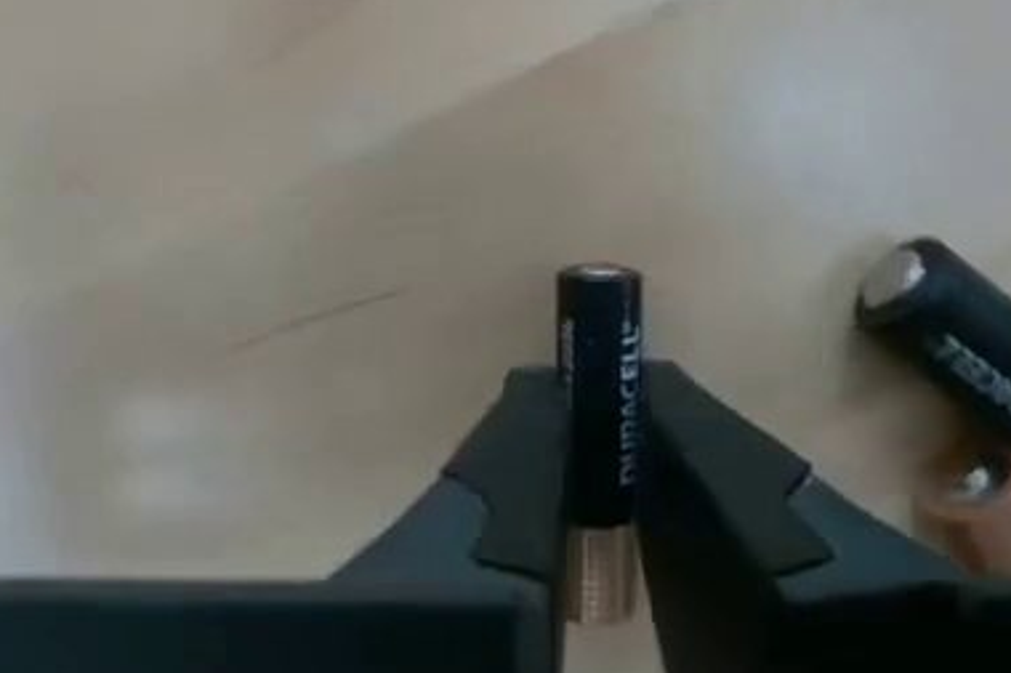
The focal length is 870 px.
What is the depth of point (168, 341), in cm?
10.0
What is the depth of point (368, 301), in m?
0.100
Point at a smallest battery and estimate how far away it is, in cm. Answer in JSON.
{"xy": [983, 501], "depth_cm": 10.3}
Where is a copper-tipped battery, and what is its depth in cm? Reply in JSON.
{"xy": [597, 347], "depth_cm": 9.3}
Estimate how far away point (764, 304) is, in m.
0.103
